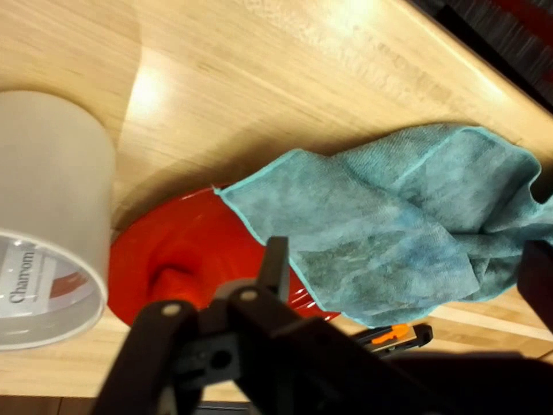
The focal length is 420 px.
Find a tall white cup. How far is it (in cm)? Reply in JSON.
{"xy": [33, 168], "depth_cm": 20.3}
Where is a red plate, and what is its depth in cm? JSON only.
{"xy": [231, 230], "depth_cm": 37.0}
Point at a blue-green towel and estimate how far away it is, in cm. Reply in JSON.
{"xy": [384, 230], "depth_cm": 35.7}
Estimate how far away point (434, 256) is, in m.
0.397
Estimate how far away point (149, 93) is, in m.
0.266
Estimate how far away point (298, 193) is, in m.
0.300
